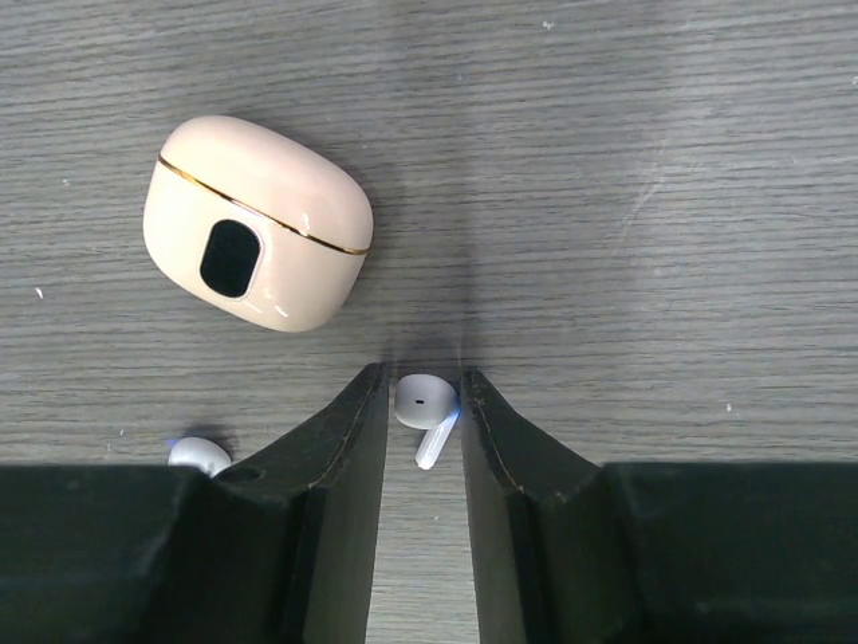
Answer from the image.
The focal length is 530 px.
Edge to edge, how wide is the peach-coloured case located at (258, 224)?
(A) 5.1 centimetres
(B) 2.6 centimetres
(A) 5.1 centimetres

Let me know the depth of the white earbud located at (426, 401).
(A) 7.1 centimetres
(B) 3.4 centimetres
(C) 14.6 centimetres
(C) 14.6 centimetres

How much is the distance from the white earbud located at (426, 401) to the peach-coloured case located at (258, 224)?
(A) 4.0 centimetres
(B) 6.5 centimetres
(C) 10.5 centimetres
(B) 6.5 centimetres

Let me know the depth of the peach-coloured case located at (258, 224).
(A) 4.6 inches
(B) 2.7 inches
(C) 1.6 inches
(A) 4.6 inches

